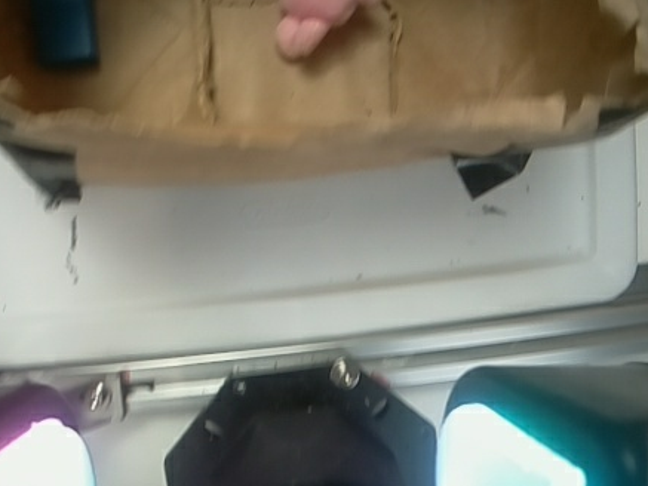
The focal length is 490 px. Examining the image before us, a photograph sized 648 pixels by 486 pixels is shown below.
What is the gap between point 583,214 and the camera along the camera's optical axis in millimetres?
294

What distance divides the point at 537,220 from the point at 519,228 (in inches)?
0.46

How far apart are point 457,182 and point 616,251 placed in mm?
102

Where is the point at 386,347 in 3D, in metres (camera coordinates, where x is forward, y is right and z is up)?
(0.281, 0.035, -0.058)

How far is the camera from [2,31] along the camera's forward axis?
0.719 ft

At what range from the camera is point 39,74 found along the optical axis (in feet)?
0.78

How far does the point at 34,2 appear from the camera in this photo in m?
0.23

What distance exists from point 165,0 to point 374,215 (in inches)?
6.44

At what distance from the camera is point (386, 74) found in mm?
280

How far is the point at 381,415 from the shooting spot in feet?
0.88

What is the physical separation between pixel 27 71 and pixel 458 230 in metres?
0.25

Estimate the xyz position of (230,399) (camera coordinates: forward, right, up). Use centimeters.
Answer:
(26.9, -5.1, -8.8)

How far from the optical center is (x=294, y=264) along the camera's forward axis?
0.27 meters

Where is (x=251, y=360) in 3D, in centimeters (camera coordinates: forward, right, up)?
(27.6, -4.0, -6.7)

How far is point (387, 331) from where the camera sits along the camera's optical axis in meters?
0.28

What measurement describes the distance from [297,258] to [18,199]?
0.16 metres

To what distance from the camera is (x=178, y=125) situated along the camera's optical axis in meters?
0.26

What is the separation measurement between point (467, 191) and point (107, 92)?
205mm
